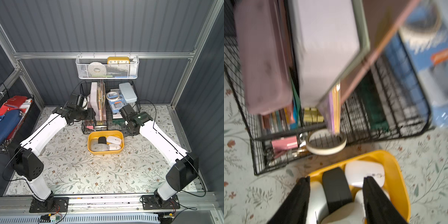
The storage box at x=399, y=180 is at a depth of 297 mm.
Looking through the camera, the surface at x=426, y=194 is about 373 mm away.
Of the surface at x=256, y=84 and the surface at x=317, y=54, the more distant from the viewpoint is the surface at x=256, y=84.
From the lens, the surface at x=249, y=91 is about 201 mm away.
